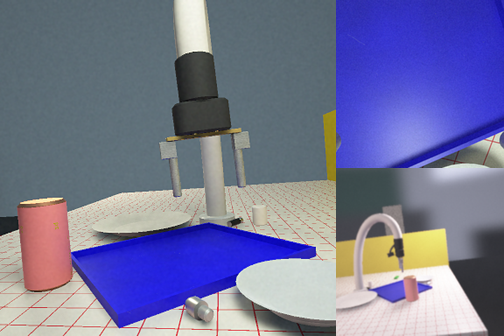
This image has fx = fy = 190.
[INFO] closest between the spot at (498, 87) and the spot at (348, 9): spot at (348, 9)
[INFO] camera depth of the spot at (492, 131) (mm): 221
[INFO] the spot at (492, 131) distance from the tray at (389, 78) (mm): 133
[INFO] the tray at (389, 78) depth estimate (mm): 207
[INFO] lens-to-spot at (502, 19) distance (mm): 204
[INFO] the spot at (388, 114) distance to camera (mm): 215
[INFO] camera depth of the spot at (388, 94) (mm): 210
